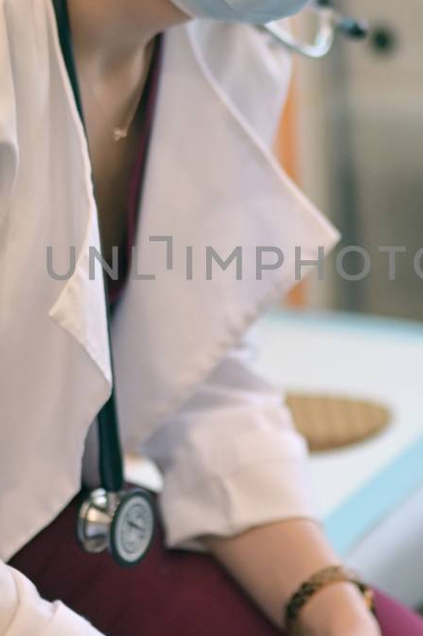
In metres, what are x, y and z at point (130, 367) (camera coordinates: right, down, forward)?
(-0.07, 0.04, 1.36)

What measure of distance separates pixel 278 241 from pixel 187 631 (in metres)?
0.33

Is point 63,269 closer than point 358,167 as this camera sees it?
Yes

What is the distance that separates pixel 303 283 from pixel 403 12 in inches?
17.5

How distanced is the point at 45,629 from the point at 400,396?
2.75ft

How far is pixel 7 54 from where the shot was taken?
3.67ft

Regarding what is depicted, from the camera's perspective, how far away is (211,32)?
139 centimetres

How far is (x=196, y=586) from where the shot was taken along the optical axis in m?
1.37

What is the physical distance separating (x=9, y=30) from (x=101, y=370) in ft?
0.82

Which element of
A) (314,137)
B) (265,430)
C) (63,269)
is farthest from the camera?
(314,137)

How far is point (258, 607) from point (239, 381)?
20 centimetres

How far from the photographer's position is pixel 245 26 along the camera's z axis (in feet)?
4.59

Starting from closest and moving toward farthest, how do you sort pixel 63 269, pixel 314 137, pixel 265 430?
1. pixel 63 269
2. pixel 265 430
3. pixel 314 137

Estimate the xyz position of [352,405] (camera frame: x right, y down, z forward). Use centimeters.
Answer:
(16, 10, 185)

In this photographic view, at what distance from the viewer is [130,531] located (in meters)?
1.29

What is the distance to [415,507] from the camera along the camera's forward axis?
5.42 ft

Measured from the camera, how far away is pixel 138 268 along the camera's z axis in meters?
1.33

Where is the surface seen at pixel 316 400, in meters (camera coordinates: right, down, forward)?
(0.12, 0.09, 1.86)

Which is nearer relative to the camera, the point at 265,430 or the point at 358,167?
the point at 265,430

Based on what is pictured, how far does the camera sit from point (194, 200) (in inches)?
53.1

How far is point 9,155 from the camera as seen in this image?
112 cm

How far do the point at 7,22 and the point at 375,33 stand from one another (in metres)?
1.29

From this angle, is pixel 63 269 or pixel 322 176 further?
pixel 322 176
